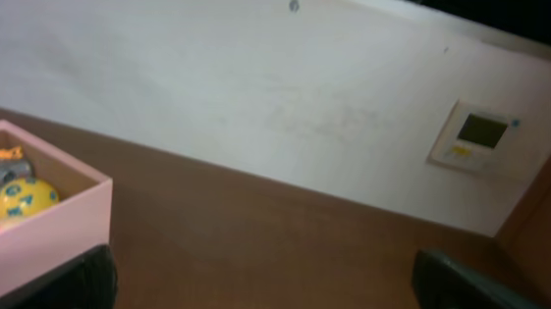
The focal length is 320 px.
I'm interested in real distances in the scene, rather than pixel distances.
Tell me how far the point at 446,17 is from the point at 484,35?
0.077 metres

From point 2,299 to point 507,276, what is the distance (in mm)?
753

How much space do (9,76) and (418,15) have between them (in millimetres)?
770

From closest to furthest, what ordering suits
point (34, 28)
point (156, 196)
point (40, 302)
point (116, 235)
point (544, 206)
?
point (40, 302), point (116, 235), point (156, 196), point (34, 28), point (544, 206)

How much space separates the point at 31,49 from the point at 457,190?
888 millimetres

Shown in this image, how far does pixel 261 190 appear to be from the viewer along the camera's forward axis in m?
0.622

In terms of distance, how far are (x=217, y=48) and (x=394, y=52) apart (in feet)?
1.037

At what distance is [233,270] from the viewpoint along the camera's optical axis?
423 millimetres

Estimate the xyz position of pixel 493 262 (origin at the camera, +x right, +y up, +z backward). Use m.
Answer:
(0.425, -0.211, -0.631)

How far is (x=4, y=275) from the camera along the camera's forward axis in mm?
270

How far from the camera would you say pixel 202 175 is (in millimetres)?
611

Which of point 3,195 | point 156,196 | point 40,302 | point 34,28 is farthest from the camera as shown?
point 34,28

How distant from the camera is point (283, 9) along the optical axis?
540 mm

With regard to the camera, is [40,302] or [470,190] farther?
[470,190]

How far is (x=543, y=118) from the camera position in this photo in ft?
1.983

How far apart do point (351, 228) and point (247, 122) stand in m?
0.281

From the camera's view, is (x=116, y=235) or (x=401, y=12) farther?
(x=401, y=12)

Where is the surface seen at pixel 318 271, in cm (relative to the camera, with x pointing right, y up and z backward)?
(6.2, -17.0, -46.9)

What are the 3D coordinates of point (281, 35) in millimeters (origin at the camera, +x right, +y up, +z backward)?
(10, 210, -558)

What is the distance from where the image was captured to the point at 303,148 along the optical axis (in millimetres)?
647

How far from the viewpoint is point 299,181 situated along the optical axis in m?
0.679

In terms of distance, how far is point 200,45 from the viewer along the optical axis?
1.863ft

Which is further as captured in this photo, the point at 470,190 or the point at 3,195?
the point at 470,190
